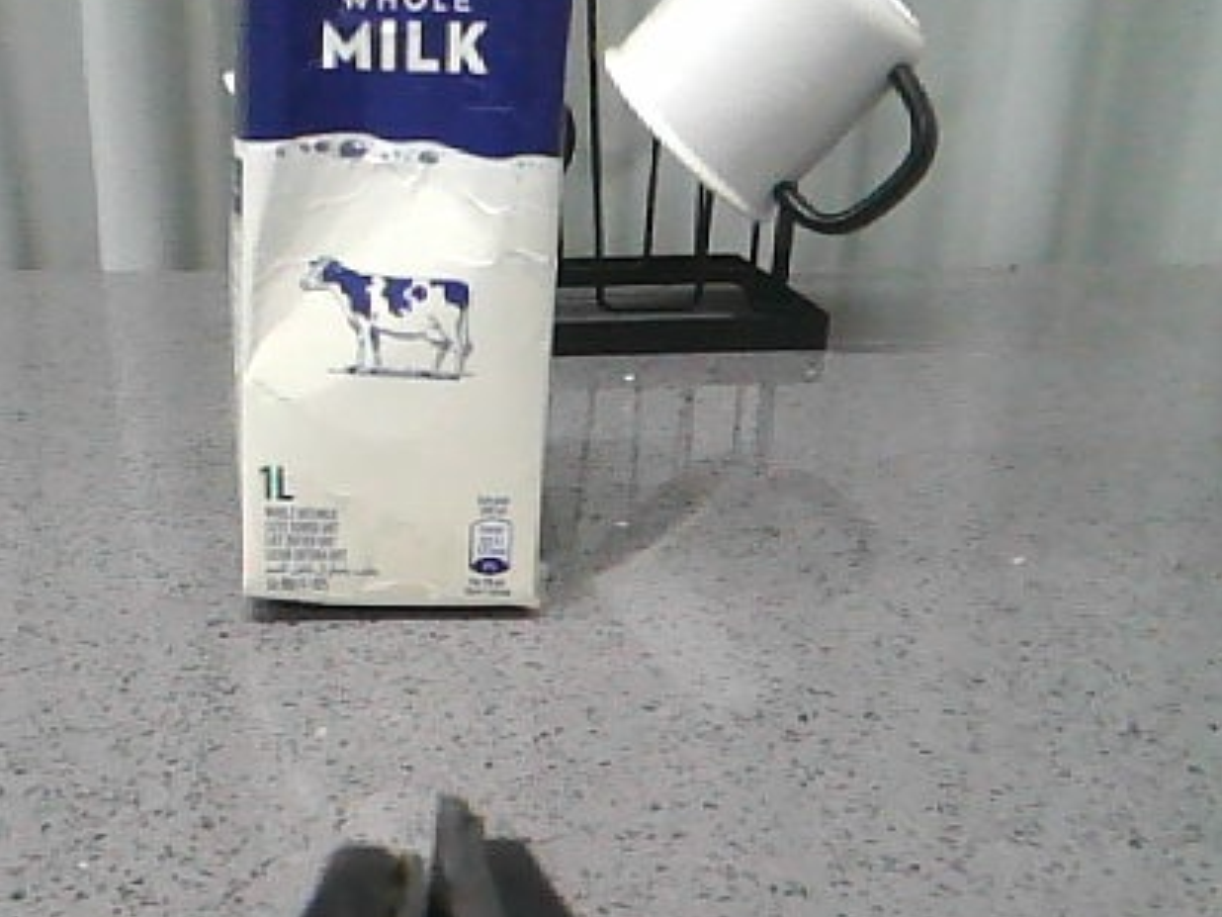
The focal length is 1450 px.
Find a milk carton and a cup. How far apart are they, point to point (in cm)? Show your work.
Milk carton: pixel (398, 75), depth ~ 31.3 cm
Cup: pixel (760, 60), depth ~ 52.6 cm
Gap across the image ~ 15.1 cm
Depth gap = 52.6 - 31.3 = 21.3 cm
Straight-line distance = sqrt(gap across the image**2 + depth gap**2) = sqrt(15.1**2 + 21.3**2) = 26.1 cm
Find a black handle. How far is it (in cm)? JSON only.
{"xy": [906, 81], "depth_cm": 53.7}
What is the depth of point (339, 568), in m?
0.355
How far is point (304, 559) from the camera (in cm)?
35.4
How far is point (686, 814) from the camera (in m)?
0.283
